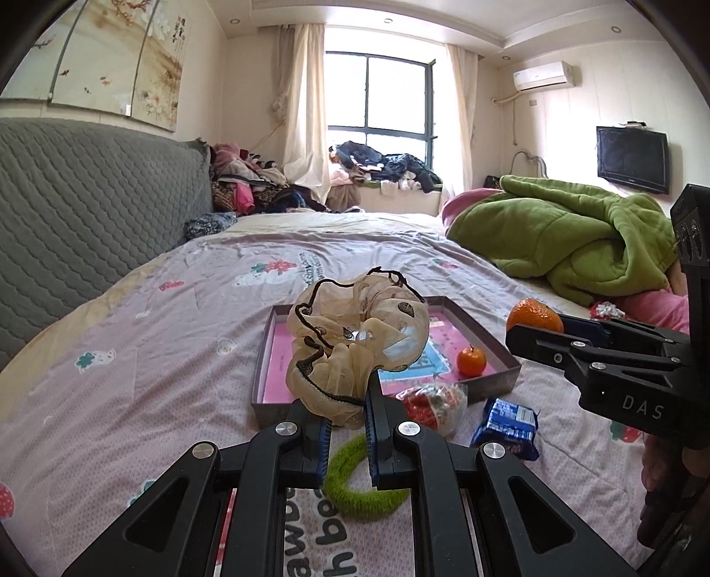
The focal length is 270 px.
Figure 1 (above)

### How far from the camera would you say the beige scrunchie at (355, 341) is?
11.4 cm.

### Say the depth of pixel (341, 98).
279.3 cm.

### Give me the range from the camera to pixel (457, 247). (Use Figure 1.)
79.1 cm.

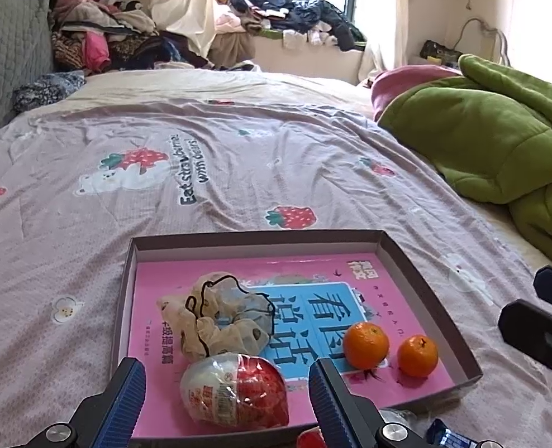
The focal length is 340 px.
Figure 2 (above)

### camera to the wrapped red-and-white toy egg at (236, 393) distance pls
19.2 cm.

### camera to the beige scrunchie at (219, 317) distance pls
26.9 cm.

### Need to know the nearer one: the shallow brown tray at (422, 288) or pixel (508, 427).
Pixel (508, 427).

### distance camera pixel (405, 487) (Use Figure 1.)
6.7 cm.

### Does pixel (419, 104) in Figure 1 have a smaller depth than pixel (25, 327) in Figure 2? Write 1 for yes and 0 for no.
0

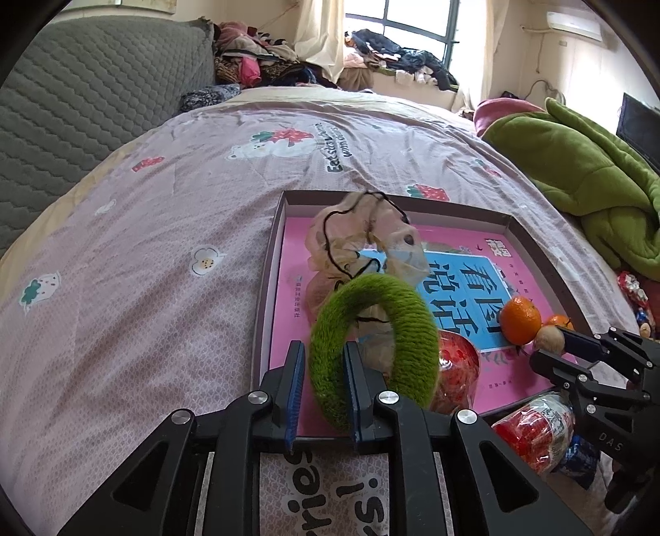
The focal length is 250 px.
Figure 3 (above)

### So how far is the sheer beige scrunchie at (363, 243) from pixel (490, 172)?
49.3 cm.

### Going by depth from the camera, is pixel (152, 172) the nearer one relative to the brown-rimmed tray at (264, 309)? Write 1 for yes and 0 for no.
0

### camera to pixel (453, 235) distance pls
26.6 cm.

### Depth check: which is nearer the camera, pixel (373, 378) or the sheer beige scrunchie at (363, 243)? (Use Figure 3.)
Pixel (373, 378).

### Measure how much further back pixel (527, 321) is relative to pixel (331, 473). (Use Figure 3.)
4.3 cm.

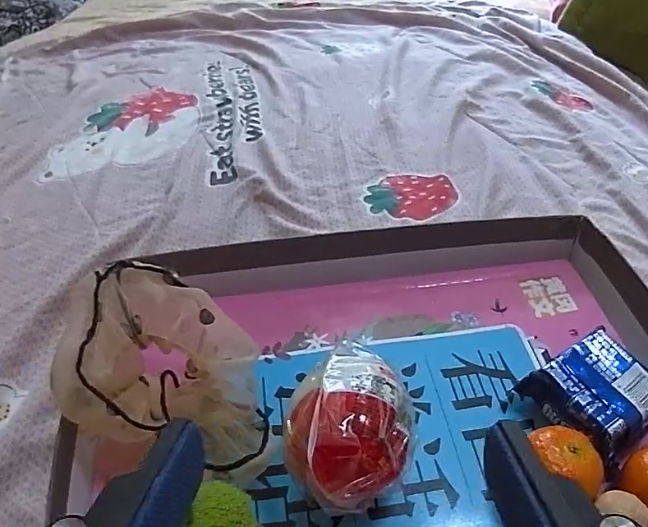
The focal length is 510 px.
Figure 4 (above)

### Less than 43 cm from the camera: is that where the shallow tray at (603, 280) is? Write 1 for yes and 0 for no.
1

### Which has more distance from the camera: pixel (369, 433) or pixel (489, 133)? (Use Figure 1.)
Pixel (489, 133).

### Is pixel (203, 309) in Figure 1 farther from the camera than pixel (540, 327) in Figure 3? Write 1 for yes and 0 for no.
1

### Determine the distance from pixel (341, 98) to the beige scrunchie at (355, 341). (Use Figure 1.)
377.1 cm.

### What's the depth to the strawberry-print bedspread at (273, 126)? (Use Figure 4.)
44.6 cm.

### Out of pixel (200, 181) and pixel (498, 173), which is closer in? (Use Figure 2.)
Pixel (200, 181).

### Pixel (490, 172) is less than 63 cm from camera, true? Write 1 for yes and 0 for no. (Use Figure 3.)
1

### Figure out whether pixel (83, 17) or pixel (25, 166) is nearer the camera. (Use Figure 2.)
Pixel (25, 166).

